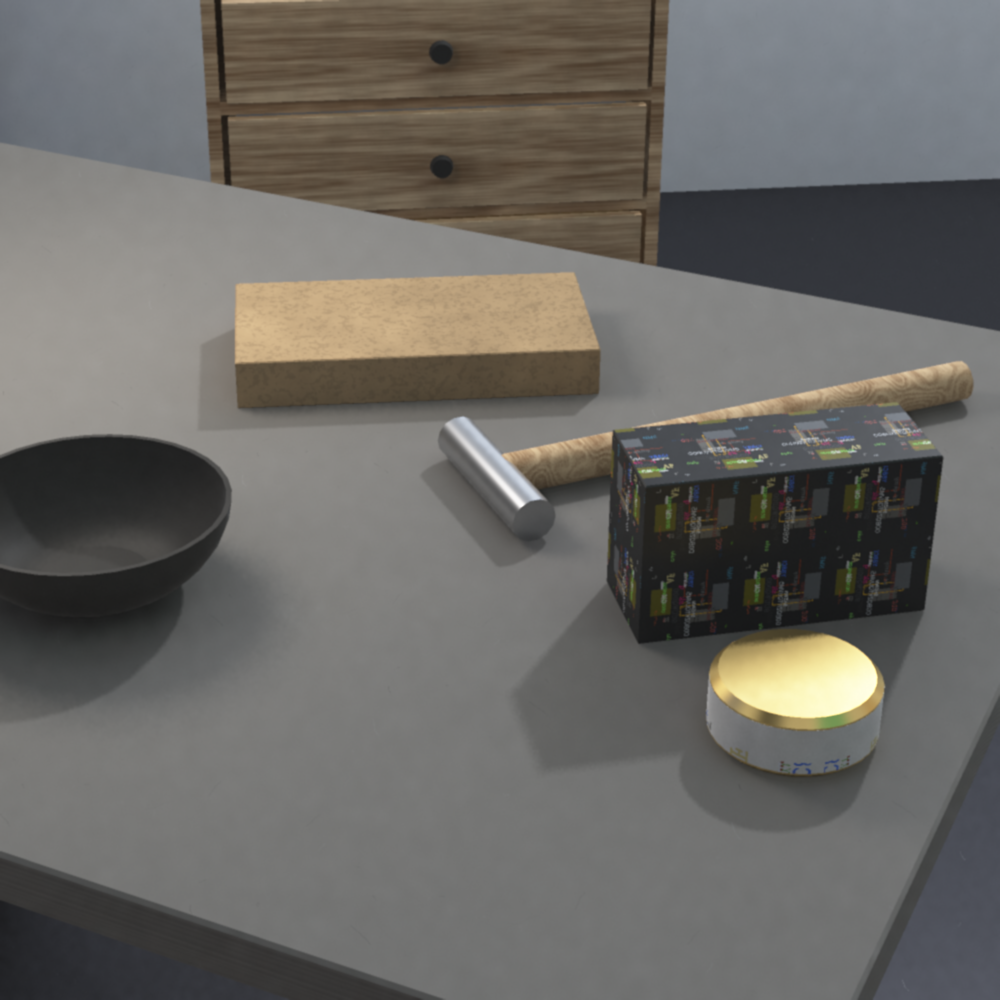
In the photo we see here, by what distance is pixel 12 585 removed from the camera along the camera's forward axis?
1.11 m

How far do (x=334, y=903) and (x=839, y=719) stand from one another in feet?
0.84

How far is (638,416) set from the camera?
1.37m

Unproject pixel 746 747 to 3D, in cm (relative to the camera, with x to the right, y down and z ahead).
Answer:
(11.8, 11.9, 103.7)

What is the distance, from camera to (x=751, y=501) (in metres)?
1.11

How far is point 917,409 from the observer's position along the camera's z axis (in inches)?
54.25

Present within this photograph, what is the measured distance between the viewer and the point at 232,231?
5.328 feet

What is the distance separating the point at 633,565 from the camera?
44.51 inches

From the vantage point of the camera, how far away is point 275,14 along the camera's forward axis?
96.29 inches

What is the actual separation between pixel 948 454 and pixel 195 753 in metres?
0.53

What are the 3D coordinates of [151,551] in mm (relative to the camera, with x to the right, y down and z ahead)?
(-195, 29, 1208)

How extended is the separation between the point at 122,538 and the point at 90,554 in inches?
0.88

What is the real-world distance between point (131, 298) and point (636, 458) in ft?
1.74

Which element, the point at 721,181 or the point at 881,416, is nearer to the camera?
the point at 881,416

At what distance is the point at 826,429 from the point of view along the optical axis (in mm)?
1147

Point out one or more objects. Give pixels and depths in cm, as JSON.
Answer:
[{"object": "bowl", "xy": [105, 522], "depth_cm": 122.6}, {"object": "box", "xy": [771, 521], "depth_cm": 111.8}]

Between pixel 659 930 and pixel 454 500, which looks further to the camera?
pixel 454 500

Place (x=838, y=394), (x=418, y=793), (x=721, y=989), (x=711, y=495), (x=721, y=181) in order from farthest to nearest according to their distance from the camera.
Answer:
(x=721, y=181)
(x=838, y=394)
(x=711, y=495)
(x=418, y=793)
(x=721, y=989)
